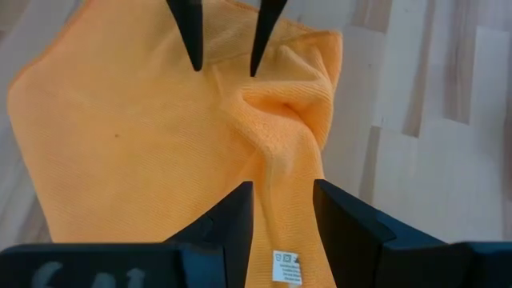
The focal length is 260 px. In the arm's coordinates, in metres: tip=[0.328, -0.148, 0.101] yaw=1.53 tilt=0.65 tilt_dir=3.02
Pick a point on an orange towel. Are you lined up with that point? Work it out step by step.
Orange towel: at (160, 137)
Spot straight below the gripper: (264, 207)
Offset right in the image ≈ -0.090 m
Offset up in the image ≈ 0.060 m
Image right, in the arm's axes = (cos(yaw), sin(yaw)) = (cos(1.53), sin(1.53)) = (0.041, 0.999)
Image up, in the arm's axes = (-sin(yaw), cos(yaw)) = (-0.999, 0.041)
Move = offset right · image right + offset up · image up = -0.090 · (0.041, 0.999) + 0.060 · (-0.999, 0.041) = (-0.064, -0.087) m
Goal = tip + move = (0.328, -0.148) + (-0.064, -0.087) = (0.264, -0.235) m
Length of the move = √((-0.064)² + (-0.087)²) = 0.108 m
Lined up (within 0.02 m)? 0.108 ≥ 0.02, so no
